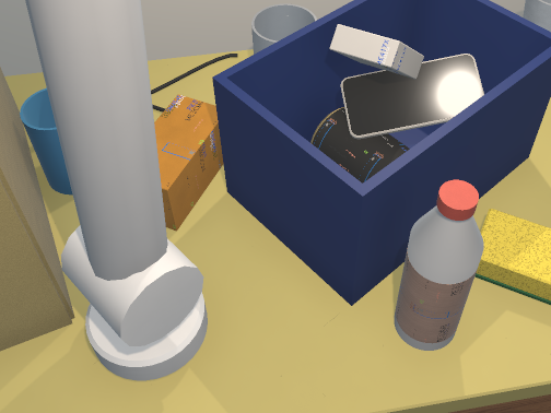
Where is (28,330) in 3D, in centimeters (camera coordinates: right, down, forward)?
(-23.1, 11.6, 64.5)

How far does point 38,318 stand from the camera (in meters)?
0.64

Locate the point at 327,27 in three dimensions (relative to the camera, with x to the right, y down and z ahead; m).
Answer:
(0.055, -0.188, 0.689)

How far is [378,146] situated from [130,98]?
1.122 feet

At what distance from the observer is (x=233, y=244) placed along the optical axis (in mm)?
719

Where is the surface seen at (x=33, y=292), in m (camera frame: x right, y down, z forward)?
(-0.215, 0.075, 0.608)

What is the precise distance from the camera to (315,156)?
56.3 centimetres

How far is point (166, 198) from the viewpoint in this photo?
2.262 feet

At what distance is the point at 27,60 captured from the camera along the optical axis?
3.598ft

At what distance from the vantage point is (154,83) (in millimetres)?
888

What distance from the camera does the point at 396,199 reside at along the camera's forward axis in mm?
584

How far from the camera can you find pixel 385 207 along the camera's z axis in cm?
57.8

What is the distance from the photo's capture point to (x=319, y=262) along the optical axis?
67.0cm
